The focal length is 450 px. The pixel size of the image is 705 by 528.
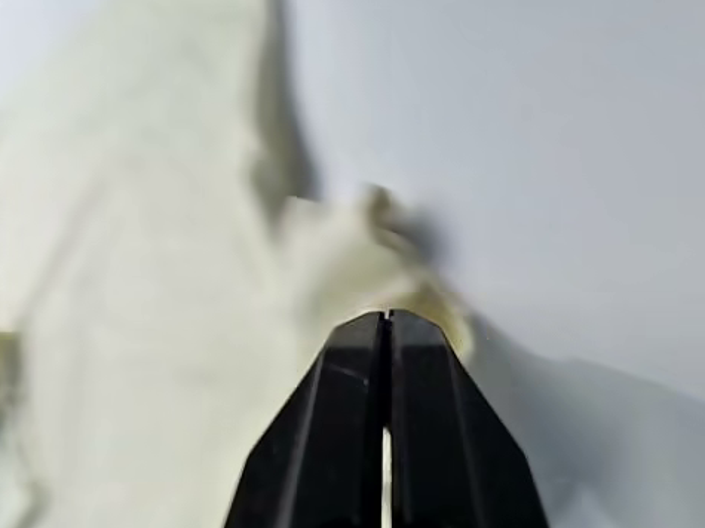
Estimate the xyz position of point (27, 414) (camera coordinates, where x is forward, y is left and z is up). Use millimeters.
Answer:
(269, 184, -86)

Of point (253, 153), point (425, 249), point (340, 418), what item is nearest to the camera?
point (340, 418)

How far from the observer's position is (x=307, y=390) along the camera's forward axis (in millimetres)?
70

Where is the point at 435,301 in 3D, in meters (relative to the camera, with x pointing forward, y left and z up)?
(0.137, -0.026, -0.012)

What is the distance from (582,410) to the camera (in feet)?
0.369

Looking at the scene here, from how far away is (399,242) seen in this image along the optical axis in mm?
151

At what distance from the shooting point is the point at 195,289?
0.213 metres

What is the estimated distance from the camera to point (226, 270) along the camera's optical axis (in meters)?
0.204

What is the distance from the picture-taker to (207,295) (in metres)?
0.207

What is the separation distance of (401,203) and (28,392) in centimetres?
25.2

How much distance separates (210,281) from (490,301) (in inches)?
5.06

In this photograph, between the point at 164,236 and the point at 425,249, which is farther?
the point at 164,236

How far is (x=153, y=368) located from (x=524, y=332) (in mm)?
169

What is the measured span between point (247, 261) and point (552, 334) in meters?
0.127

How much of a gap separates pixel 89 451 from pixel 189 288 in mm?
95

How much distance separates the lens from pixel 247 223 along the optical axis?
20.4 cm

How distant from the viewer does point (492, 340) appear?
130 millimetres

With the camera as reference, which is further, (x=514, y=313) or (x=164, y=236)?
(x=164, y=236)

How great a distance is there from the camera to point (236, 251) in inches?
8.00

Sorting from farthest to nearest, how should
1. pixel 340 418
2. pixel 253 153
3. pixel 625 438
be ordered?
1. pixel 253 153
2. pixel 625 438
3. pixel 340 418

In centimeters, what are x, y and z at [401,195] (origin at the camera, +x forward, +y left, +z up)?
(16.7, -1.8, 2.5)

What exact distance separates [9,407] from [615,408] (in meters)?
0.325
